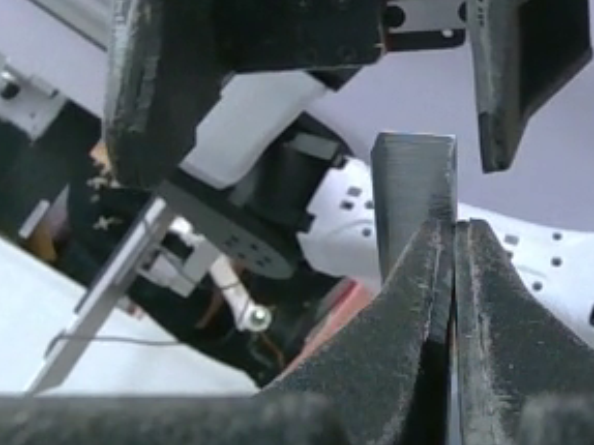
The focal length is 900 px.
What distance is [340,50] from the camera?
0.233 meters

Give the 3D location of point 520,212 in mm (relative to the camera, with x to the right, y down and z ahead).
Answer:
(219, -9, 860)

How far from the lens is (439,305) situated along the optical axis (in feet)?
0.337

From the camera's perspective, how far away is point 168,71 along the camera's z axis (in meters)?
0.183

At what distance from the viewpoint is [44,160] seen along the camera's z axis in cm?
124.8

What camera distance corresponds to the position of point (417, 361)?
0.284 feet

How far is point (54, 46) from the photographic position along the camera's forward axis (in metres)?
0.936

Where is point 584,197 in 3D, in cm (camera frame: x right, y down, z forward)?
(27.3, -2.2, 82.6)

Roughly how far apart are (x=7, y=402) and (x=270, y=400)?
1.0 cm

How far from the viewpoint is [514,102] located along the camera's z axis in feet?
0.517

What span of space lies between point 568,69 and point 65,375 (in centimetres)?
124.7

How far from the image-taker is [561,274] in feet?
1.633

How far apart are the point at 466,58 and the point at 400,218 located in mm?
635

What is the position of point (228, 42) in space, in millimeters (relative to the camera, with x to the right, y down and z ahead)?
(-17, -47, 236)

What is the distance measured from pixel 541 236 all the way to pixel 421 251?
16.07 inches

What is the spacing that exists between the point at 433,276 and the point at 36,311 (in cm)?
332.2

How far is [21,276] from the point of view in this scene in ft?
10.993
